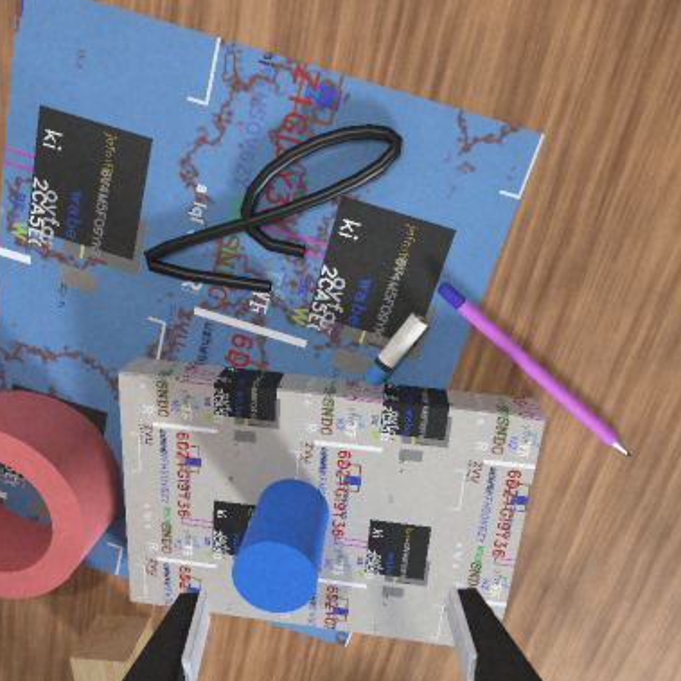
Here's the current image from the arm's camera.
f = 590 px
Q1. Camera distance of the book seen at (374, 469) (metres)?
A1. 0.322 meters

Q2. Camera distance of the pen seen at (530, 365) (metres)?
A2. 0.314 meters

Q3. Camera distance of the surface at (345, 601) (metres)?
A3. 0.350 meters

